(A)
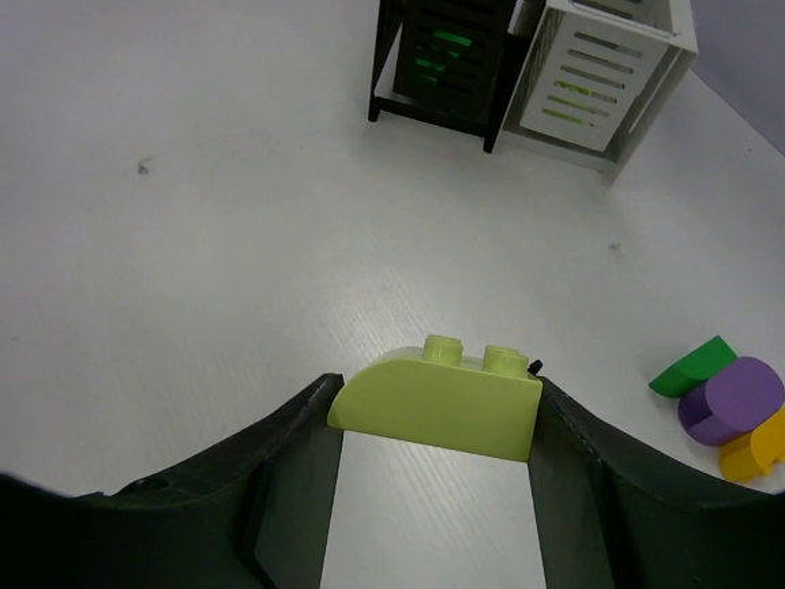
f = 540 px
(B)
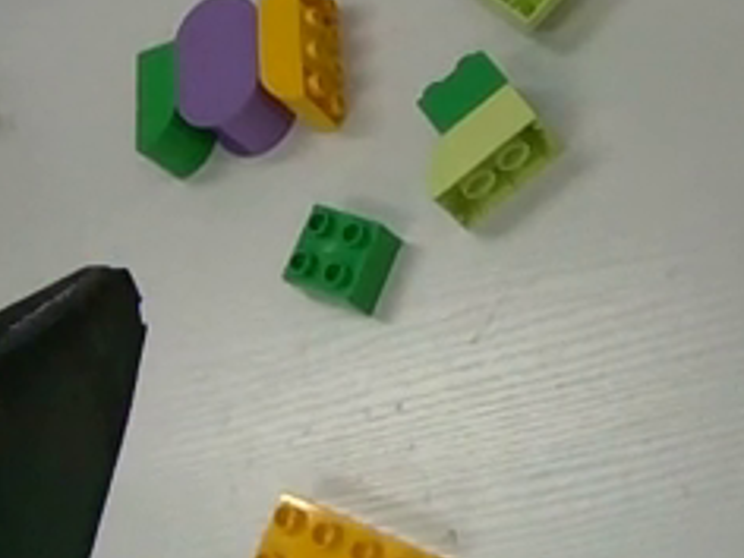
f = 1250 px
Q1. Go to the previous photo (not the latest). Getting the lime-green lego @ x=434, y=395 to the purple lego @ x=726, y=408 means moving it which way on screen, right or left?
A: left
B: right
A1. B: right

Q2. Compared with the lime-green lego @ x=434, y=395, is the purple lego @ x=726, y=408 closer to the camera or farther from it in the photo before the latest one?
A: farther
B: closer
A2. A: farther

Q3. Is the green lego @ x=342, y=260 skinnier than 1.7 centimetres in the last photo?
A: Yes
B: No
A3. B: No

